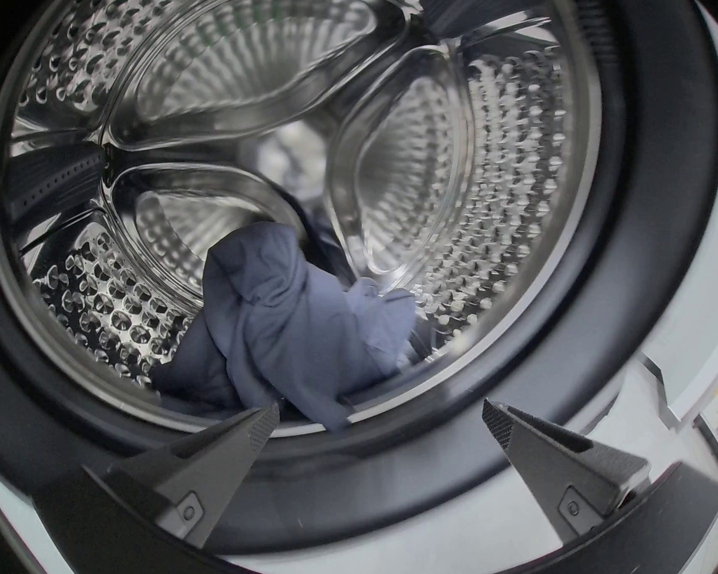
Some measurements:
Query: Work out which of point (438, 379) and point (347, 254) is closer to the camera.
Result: Point (438, 379), it seems.
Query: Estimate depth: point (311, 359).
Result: 157 mm from the camera.
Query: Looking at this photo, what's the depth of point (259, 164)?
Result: It's about 219 mm away.
